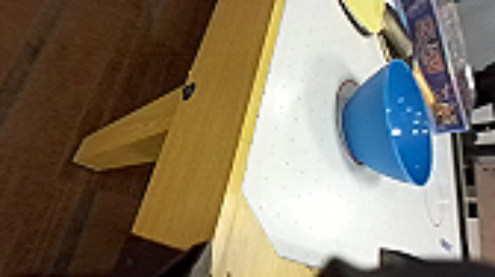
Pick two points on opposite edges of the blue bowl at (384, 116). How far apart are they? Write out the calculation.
Physical size ≈ 12.4 cm
Edges: (379, 71), (392, 176)
Size in pixels = sqrt((392 - 379)^2 + (176 - 71)^2) = 106 px
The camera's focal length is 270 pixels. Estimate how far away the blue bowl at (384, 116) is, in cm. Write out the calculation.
Distance = focal length * physical size / size in pixels = 270 * 12.4 / 106 = 31.6 cm
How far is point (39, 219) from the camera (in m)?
0.74
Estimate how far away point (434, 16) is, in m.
0.58
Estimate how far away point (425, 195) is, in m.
0.56
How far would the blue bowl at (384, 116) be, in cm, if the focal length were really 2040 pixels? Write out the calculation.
Distance = focal length * physical size / size in pixels = 2040 * 12.4 / 106 = 238.6 cm
